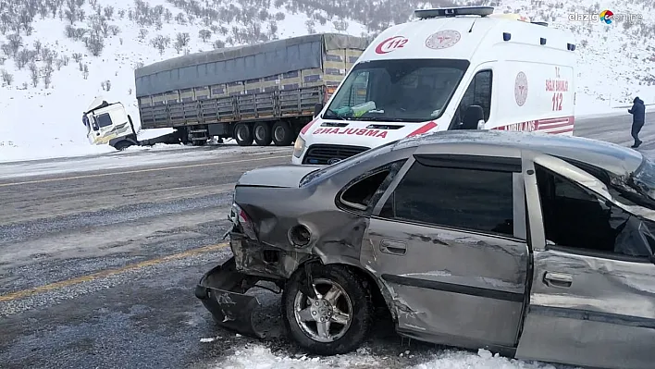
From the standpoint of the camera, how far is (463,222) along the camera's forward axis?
354 cm

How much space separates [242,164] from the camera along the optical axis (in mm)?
14781

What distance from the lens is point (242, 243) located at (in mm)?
4184

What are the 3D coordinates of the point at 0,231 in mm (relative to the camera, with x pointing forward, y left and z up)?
(7609, 4160, -600)

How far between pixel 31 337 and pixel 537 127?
7694 mm

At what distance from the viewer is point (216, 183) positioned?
37.5ft

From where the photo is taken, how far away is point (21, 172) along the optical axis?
14.4 m

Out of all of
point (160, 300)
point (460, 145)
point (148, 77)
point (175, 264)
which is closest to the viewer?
point (460, 145)

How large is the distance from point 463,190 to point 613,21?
246 feet

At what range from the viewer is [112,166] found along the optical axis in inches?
598

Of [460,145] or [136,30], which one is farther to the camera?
[136,30]

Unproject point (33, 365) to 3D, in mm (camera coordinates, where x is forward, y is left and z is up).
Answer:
(3855, 1893, -1169)

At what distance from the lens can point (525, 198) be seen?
3.42 meters

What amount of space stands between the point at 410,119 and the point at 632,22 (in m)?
72.8

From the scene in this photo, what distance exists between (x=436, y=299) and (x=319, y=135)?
361 centimetres

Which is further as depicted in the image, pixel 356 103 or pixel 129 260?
pixel 356 103

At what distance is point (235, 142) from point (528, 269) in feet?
76.1

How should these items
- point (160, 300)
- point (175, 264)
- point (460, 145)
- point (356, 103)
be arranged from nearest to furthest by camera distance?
point (460, 145)
point (160, 300)
point (175, 264)
point (356, 103)

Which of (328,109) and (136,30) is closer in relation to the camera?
(328,109)

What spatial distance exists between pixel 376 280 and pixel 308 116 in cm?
1712

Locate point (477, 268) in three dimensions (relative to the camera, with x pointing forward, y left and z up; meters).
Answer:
(3.44, -0.86, -0.48)

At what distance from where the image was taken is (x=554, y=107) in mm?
10172

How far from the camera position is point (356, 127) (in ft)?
22.4
